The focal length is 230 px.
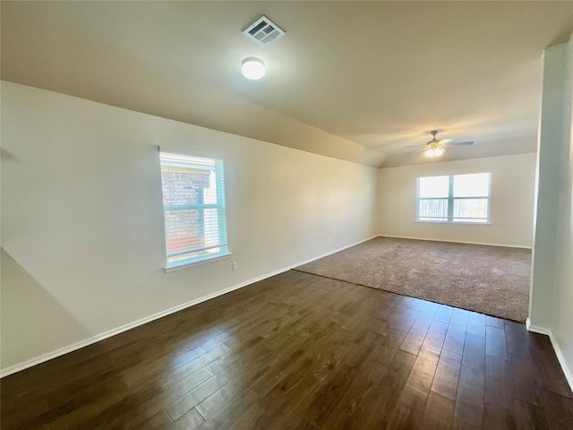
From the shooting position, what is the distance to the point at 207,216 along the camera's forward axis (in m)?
3.30

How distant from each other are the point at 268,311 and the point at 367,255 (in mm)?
3319

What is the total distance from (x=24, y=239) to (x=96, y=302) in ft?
2.72

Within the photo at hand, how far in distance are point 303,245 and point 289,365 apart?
3.05m

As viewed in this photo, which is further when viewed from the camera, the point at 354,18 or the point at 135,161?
the point at 135,161

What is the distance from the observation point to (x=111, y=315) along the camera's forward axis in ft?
8.04

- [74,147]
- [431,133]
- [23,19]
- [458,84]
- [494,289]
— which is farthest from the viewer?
[431,133]

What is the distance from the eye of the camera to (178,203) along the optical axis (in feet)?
9.76

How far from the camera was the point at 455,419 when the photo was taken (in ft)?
4.67

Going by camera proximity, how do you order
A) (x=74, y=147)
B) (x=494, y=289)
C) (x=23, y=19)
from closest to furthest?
(x=23, y=19), (x=74, y=147), (x=494, y=289)

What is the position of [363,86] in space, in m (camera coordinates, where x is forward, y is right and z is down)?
(2.62, 0.88, -1.46)

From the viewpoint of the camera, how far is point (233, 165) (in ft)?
11.6

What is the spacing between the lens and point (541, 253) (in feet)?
7.23

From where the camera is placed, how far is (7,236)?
1.91 meters

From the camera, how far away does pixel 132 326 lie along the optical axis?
2580 mm

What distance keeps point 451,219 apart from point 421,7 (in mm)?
6804

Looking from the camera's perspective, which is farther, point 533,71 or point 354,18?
point 533,71

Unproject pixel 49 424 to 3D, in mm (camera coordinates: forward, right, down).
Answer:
(1483, -1518, 1340)

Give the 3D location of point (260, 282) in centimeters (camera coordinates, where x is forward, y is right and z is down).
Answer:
(387, -44, 113)

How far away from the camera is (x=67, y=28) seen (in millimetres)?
1644

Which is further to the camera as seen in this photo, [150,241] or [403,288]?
[403,288]

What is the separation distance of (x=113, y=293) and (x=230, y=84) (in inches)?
101

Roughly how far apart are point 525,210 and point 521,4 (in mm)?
6177
